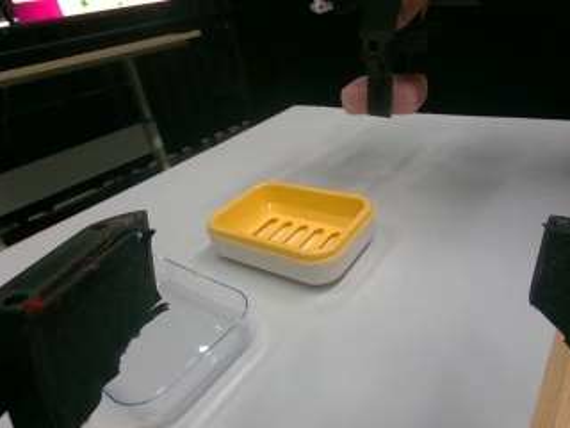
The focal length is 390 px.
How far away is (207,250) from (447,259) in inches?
8.48

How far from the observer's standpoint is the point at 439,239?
0.32m

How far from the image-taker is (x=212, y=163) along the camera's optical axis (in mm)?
570

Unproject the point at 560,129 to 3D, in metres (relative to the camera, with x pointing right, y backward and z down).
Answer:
(0.354, -0.475, -0.109)

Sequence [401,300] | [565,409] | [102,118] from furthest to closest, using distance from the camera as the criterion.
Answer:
[102,118], [401,300], [565,409]

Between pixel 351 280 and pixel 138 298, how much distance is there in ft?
0.77

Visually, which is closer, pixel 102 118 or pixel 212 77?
pixel 102 118

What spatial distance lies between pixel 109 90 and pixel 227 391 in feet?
7.30

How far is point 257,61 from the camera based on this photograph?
2.28 meters

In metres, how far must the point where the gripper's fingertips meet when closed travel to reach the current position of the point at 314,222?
0.25

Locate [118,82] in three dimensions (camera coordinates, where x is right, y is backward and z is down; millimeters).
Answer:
(-893, -2127, -705)

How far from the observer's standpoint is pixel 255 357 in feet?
0.83

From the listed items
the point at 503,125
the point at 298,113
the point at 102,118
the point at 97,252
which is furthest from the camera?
the point at 102,118

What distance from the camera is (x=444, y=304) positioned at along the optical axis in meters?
0.26

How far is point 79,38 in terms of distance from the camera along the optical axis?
1.90 m

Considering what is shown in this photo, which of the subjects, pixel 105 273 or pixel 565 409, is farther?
pixel 565 409

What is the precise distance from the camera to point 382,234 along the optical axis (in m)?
0.35

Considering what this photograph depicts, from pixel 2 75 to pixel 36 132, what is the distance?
56.4 centimetres

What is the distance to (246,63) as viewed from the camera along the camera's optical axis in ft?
7.70

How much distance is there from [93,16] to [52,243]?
6.342 ft

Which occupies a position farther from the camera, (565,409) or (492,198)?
(492,198)

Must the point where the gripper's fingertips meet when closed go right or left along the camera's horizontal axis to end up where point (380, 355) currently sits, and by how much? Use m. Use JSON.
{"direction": "right", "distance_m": 0.043}

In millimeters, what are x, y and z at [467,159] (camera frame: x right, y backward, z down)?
(216, -444, -64)

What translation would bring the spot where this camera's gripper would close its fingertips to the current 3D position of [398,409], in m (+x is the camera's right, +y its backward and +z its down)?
(0.045, -0.092, 0.098)

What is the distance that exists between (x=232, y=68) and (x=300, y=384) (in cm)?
255.2

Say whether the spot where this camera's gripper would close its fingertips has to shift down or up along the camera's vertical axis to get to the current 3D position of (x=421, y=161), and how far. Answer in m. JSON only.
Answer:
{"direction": "up", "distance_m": 0.071}

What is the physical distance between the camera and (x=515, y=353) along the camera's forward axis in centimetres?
21.9
